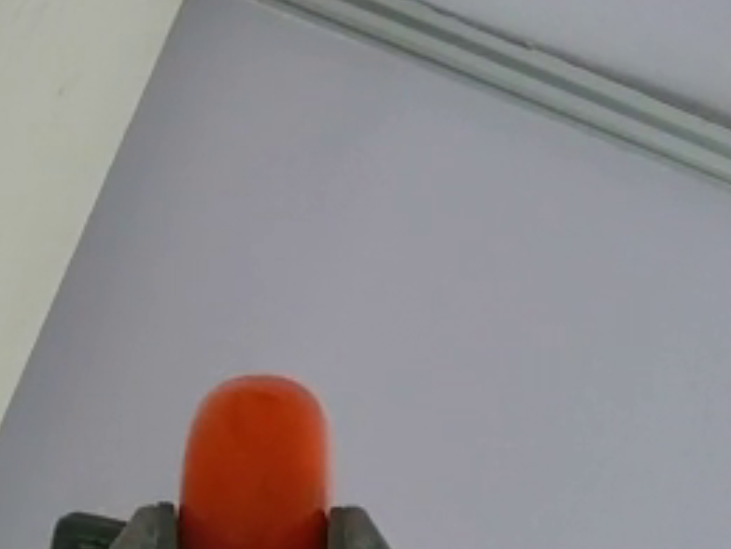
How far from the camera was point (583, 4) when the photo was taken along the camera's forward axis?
0.745 m

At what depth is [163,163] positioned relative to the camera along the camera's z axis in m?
0.777

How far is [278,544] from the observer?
135 millimetres

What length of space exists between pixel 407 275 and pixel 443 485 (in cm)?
14.9

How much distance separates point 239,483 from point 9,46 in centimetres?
32.7

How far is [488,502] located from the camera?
749 millimetres

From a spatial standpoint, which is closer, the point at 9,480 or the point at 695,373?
the point at 9,480

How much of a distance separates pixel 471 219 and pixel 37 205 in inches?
13.64

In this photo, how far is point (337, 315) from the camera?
76.8 centimetres

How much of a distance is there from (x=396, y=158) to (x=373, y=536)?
0.683 metres

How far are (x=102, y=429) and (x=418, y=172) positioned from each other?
289 mm

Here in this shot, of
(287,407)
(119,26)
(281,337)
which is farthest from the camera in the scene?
(281,337)

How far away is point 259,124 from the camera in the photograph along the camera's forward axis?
2.608 ft

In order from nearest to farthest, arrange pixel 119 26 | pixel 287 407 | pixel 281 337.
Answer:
1. pixel 287 407
2. pixel 119 26
3. pixel 281 337

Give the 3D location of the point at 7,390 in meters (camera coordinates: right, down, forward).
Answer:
(-0.216, 0.070, 0.641)

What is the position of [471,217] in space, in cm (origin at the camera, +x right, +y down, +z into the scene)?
(7.4, -3.9, 79.9)

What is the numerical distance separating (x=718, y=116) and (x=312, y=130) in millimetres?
288

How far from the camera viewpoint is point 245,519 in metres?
0.135

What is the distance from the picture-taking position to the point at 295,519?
137 millimetres

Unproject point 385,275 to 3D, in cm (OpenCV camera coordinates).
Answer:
(1.3, 0.2, 78.0)

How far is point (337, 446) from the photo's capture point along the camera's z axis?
745mm

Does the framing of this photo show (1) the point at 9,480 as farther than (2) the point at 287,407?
Yes

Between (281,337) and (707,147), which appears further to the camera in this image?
(707,147)
